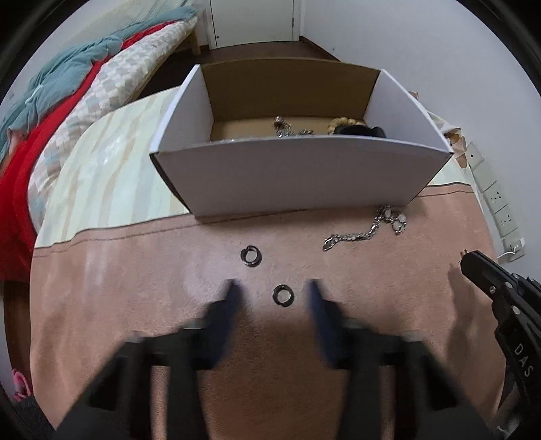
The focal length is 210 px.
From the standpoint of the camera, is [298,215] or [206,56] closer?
[298,215]

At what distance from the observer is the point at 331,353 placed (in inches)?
2.82

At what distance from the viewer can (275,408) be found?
0.308ft

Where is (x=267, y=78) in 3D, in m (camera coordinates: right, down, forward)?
(-0.004, -0.137, 0.152)

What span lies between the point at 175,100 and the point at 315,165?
0.322 feet

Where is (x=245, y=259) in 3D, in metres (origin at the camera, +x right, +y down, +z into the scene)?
(-0.017, 0.019, 0.134)

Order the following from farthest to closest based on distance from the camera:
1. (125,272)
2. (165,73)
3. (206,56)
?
(206,56)
(165,73)
(125,272)

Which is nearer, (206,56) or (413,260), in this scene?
(413,260)

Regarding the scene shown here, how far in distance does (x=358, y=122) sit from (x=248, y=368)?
9.24 inches

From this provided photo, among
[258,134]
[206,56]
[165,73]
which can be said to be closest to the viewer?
[258,134]

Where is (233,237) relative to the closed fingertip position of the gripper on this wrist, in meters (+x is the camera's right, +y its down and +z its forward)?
(-0.027, -0.030, 0.010)

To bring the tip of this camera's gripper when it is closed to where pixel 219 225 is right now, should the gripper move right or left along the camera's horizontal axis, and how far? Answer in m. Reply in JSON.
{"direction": "left", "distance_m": 0.037}

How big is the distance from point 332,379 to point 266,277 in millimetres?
81

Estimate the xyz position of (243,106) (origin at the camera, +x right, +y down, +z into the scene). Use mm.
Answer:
(-28, -122, 178)

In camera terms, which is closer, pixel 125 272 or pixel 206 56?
pixel 125 272

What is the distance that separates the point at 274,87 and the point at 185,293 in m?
0.189

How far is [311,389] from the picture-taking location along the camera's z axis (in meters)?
0.099

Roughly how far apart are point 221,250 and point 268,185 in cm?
5.4

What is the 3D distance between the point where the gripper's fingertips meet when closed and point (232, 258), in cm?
3.1

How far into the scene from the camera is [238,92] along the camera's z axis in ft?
0.535

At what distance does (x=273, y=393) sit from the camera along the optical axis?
0.323 ft

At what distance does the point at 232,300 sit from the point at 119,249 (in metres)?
0.109

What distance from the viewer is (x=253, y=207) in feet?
0.457

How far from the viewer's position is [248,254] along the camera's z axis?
5.35 inches

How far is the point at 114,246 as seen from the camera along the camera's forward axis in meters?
0.136

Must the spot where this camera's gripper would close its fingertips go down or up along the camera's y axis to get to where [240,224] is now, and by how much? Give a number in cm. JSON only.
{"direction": "up", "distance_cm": 3.8}

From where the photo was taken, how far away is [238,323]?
0.386 feet
